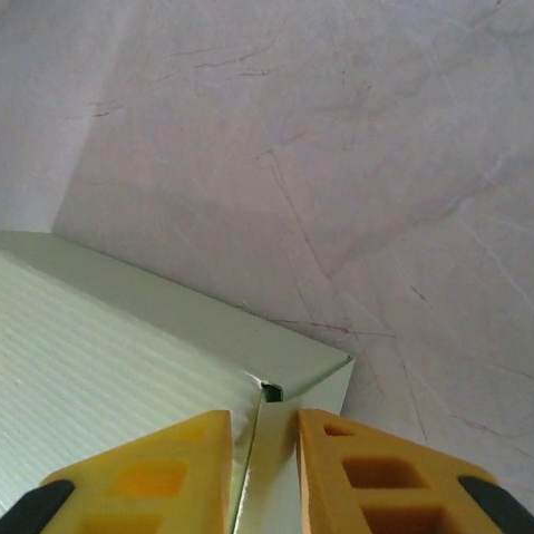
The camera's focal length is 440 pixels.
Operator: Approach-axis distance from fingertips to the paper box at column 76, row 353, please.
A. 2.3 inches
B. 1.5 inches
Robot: B
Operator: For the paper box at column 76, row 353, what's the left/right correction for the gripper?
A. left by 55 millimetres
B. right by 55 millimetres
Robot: A
